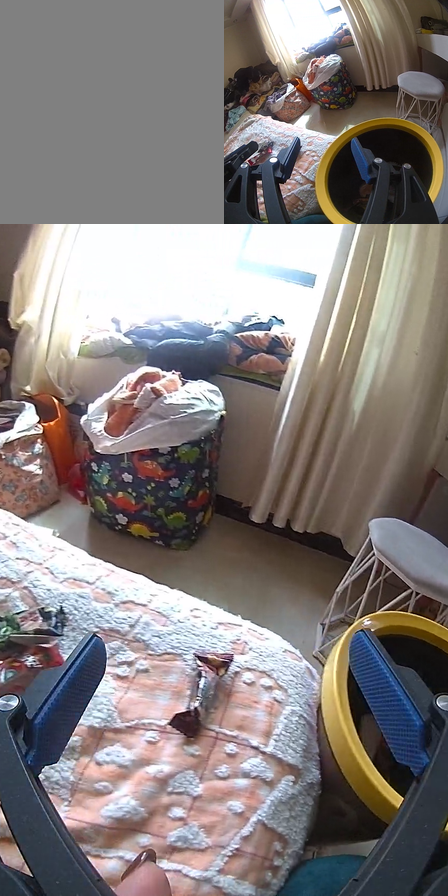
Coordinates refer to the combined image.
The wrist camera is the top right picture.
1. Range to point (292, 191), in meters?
approx. 0.184 meters
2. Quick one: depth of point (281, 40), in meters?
approx. 1.221 meters
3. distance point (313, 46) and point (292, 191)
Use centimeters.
approx. 164.6 centimeters
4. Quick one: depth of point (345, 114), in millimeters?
approx. 1191 millimeters
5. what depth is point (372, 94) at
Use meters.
approx. 1.306 meters
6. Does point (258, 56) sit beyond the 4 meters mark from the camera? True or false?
false
